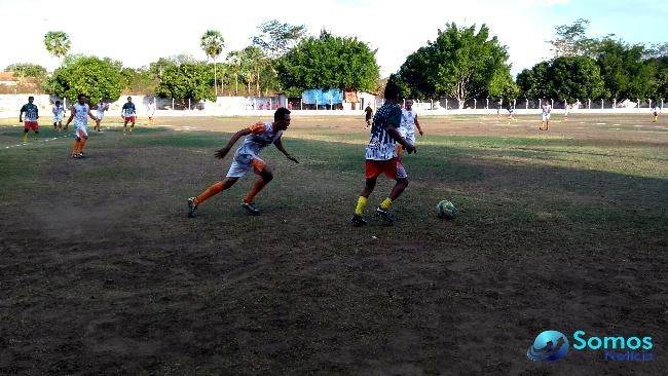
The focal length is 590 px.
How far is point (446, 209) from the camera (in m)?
8.805
